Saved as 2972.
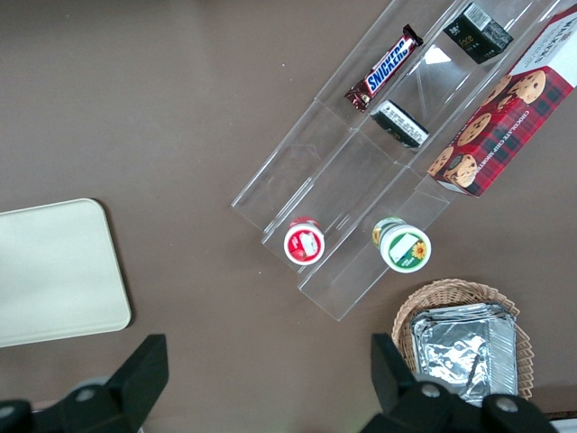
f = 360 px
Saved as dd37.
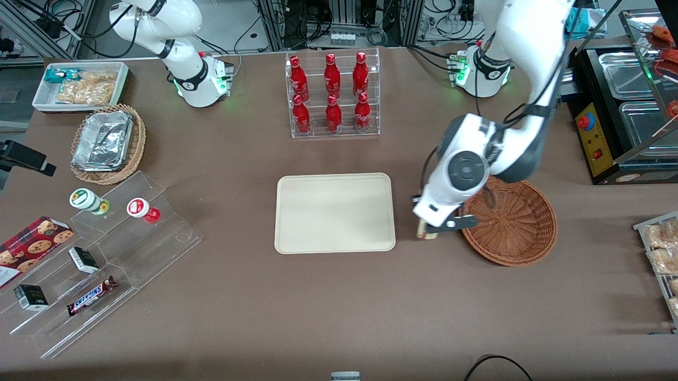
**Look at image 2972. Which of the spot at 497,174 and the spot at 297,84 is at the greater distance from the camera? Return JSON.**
{"value": "spot at 297,84"}

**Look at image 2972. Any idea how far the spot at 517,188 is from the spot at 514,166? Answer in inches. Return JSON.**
{"value_in": 1.5}

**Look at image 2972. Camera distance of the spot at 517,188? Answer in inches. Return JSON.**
{"value_in": 23.6}

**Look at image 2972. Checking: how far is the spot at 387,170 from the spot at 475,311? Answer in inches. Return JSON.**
{"value_in": 10.8}

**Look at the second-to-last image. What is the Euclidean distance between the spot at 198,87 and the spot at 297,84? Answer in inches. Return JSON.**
{"value_in": 6.4}

